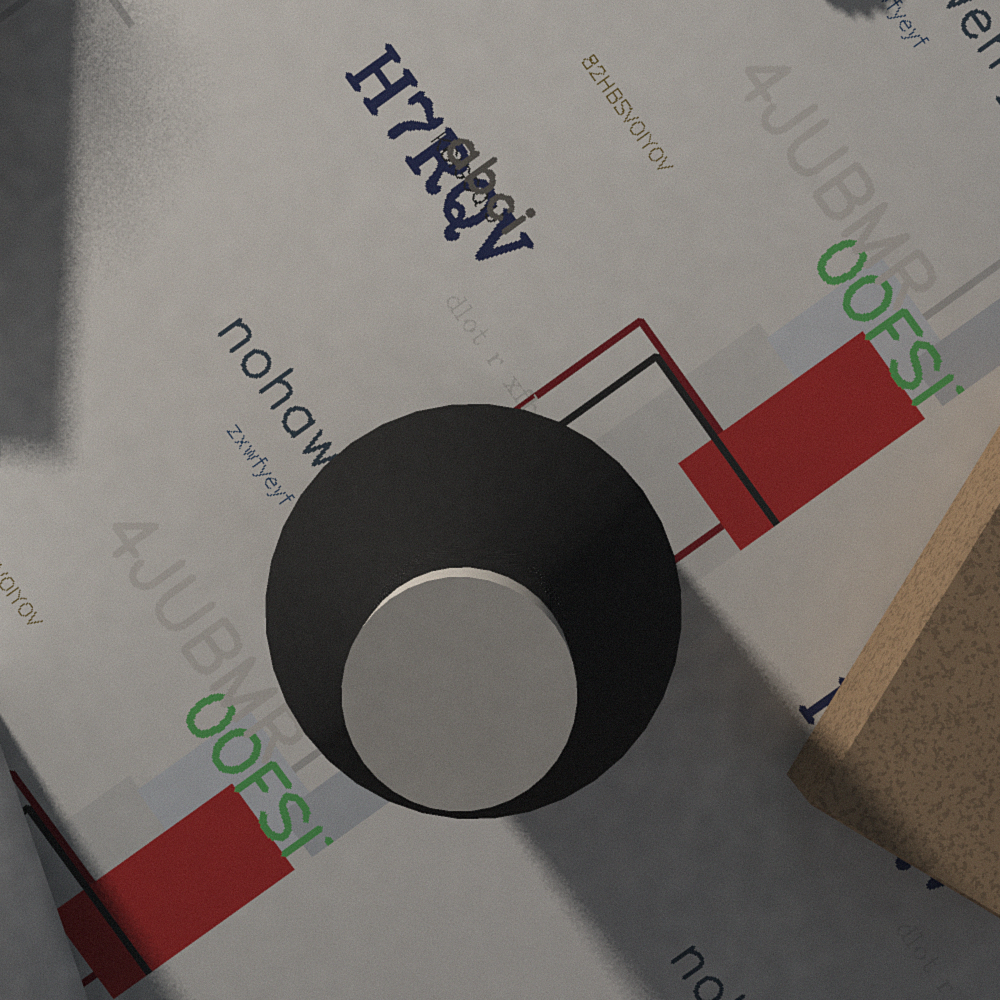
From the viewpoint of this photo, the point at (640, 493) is 14.9 inches away.
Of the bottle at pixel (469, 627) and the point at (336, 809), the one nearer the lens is the bottle at pixel (469, 627).
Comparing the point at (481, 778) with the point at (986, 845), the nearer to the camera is the point at (481, 778).
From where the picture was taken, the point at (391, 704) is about 10.5 inches away.
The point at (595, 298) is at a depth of 22.2 inches.
